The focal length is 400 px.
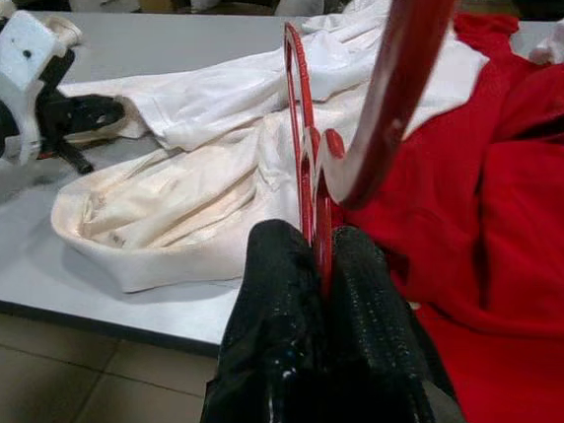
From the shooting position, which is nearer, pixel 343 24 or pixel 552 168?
pixel 552 168

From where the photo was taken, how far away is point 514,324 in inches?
8.07

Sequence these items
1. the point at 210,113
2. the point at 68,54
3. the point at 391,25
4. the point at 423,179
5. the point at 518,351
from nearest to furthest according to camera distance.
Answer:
the point at 391,25
the point at 518,351
the point at 423,179
the point at 68,54
the point at 210,113

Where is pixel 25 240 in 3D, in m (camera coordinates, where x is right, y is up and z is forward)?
(-0.200, -0.022, 0.306)

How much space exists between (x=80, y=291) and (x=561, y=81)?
16.09 inches

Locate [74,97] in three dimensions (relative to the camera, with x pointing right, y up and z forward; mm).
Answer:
(-175, 96, 329)

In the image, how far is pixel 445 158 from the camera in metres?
0.26

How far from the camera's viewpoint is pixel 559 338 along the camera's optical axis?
197 mm

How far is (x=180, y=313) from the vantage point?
24.9 centimetres

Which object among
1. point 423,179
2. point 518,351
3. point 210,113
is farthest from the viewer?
point 210,113

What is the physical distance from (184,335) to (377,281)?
195 mm

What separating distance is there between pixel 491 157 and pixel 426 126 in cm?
5.1

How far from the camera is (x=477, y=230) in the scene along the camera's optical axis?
0.24 metres

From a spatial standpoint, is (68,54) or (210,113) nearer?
(68,54)

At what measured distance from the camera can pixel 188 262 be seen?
10.03 inches

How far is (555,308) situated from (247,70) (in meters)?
0.34

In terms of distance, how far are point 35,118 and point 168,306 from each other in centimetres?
18.4

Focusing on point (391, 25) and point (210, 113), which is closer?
point (391, 25)

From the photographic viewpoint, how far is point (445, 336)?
215 millimetres

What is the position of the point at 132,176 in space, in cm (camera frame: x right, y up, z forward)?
(-12.9, 3.0, 34.2)

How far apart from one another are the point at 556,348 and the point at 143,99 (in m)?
0.36

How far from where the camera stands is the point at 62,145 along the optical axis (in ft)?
1.09

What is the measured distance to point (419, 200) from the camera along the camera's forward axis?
230mm
